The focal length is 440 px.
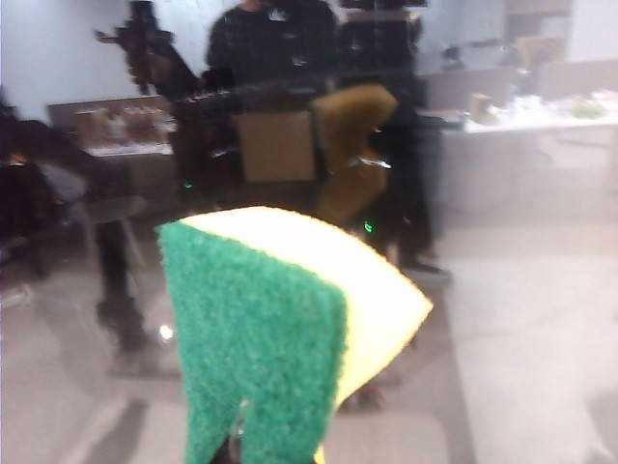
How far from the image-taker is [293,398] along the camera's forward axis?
84 mm

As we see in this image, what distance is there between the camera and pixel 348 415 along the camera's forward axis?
90.5 cm

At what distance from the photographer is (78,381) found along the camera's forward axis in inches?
41.96

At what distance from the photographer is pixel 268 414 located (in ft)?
0.275

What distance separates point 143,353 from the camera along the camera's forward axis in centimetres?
113.0
